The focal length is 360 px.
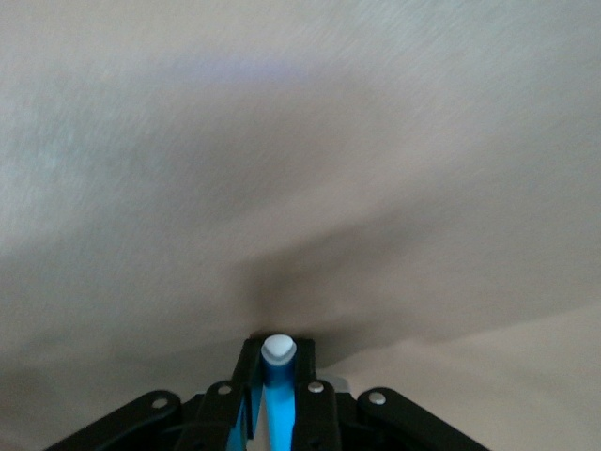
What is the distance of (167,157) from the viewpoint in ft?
0.422

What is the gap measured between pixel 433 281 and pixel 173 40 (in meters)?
0.128

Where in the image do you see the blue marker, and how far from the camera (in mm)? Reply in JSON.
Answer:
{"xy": [278, 381], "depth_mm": 140}

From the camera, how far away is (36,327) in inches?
6.37

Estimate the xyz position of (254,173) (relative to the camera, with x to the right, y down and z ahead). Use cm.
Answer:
(-1.7, -1.9, 13.0)

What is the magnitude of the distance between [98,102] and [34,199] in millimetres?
48

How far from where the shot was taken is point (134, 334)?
16.2 cm

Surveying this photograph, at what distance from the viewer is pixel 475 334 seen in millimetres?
158

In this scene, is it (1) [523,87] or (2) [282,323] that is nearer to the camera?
(1) [523,87]

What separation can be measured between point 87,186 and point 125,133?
0.026m

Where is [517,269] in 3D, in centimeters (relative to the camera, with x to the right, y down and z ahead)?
(8.6, 1.7, 14.4)

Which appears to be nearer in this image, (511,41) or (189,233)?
(511,41)

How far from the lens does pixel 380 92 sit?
11.8 centimetres

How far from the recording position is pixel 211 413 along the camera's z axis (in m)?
0.102

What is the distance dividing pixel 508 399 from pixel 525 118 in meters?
0.134

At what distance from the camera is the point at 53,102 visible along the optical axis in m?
0.122

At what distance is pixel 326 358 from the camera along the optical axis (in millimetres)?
165
